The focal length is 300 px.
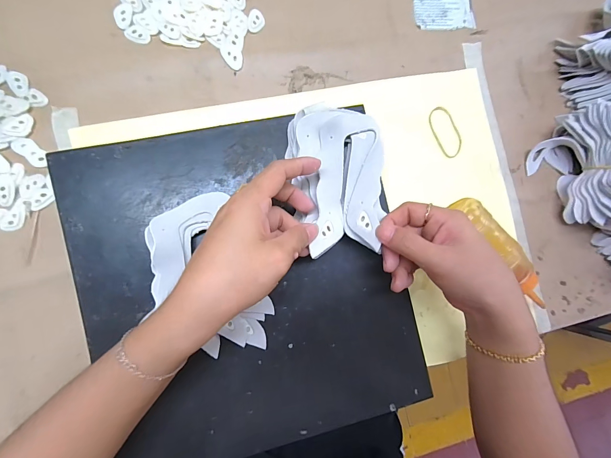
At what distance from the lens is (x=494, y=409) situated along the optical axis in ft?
0.91

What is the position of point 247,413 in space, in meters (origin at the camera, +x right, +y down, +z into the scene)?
(-0.053, 0.169, 0.278)

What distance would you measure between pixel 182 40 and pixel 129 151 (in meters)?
0.13

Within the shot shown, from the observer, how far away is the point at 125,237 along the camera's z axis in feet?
0.91

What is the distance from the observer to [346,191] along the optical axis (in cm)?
28.1

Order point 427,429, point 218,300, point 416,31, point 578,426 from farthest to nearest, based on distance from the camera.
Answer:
point 578,426, point 427,429, point 416,31, point 218,300

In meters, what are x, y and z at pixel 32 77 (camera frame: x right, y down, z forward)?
(-0.260, -0.145, 0.290)

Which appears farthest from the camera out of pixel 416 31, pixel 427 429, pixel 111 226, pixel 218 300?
pixel 427 429

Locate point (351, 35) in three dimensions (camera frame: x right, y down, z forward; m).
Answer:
(0.051, -0.215, 0.337)

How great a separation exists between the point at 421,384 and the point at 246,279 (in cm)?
23.0

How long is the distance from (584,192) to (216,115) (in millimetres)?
399

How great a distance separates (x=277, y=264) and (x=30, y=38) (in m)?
0.34

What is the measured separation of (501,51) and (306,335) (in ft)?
1.30

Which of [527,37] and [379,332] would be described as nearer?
[379,332]

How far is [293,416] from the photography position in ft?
0.93

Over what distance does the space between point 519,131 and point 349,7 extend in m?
0.24

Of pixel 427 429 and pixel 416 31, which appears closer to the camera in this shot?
pixel 416 31

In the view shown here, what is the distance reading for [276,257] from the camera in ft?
0.65

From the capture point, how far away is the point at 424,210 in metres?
0.26

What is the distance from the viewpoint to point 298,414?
0.28 metres

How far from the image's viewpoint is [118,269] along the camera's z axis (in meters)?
0.28

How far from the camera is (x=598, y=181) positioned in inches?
12.64

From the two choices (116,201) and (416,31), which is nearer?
(116,201)
